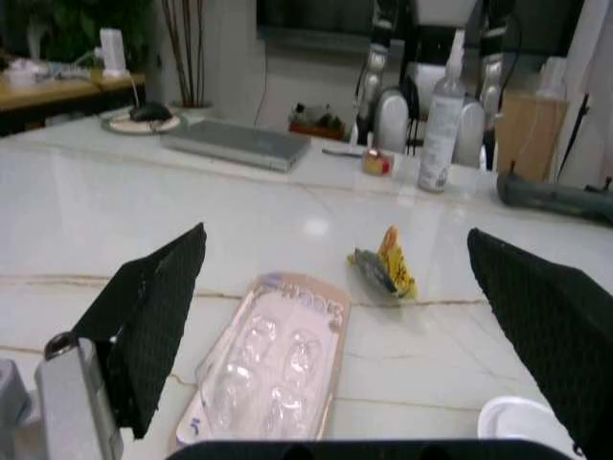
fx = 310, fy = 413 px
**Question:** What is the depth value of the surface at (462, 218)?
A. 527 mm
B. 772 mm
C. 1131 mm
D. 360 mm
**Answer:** A. 527 mm

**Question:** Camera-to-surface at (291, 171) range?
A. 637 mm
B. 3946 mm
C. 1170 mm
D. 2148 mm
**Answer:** A. 637 mm

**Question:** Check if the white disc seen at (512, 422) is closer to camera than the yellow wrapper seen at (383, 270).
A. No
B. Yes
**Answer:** B. Yes

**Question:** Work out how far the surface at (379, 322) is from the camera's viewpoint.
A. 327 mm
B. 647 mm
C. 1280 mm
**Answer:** A. 327 mm

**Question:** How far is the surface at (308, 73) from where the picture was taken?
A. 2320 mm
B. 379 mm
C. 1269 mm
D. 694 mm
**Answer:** A. 2320 mm

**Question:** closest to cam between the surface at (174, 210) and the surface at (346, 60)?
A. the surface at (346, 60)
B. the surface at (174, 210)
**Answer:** B. the surface at (174, 210)

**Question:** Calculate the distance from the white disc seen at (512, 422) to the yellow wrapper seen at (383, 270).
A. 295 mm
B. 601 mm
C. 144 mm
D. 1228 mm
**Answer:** C. 144 mm

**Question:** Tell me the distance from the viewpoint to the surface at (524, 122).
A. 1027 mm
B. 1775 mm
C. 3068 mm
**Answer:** B. 1775 mm

